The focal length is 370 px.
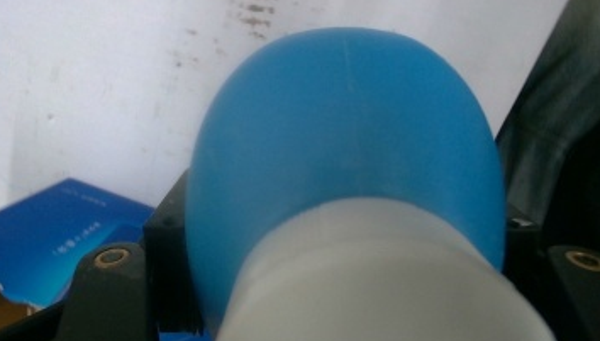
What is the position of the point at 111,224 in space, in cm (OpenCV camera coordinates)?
(-17.3, 5.0, 33.1)

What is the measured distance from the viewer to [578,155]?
0.411 metres

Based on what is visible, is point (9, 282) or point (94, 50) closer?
point (9, 282)

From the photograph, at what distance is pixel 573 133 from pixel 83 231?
509 millimetres

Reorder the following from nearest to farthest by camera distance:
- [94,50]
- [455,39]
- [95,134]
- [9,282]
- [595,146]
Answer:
[9,282], [455,39], [94,50], [95,134], [595,146]

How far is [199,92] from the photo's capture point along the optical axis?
0.340 metres

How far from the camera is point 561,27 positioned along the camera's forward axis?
0.399 m

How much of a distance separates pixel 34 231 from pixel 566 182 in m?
0.530

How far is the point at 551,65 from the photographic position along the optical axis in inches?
16.79

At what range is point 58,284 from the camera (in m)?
0.251

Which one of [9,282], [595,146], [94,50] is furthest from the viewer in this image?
[595,146]

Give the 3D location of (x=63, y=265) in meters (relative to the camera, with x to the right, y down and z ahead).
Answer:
(-0.176, 0.071, 0.267)

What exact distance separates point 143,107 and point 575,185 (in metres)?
0.463

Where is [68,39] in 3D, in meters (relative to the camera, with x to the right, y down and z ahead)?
(-0.217, -0.122, 0.332)

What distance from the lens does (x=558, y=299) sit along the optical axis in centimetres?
7.5

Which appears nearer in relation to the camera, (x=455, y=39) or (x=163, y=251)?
(x=163, y=251)

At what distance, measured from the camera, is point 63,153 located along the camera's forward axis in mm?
371

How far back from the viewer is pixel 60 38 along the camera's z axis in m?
0.332

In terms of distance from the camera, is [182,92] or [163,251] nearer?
[163,251]

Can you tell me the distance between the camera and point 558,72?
425mm

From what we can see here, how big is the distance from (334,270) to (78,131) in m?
0.387

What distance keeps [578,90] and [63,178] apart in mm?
573

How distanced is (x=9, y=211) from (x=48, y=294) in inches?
4.34
